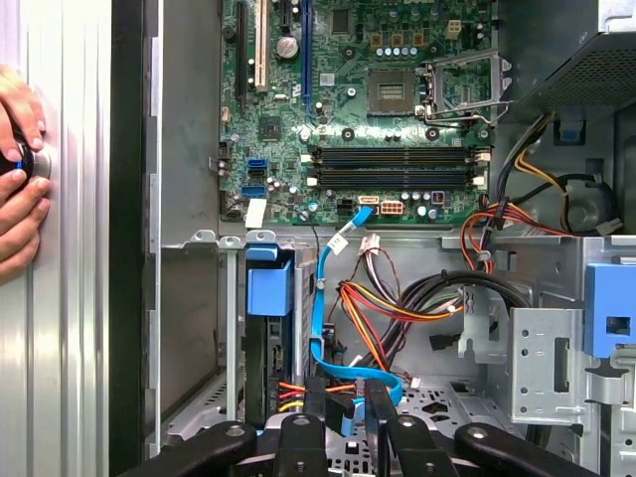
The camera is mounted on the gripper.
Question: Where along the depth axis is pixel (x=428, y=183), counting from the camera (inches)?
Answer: I'd say 13.4 inches.

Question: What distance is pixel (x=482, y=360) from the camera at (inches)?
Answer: About 11.9 inches from the camera.

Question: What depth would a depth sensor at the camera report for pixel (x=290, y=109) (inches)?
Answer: I'd estimate 14.1 inches.

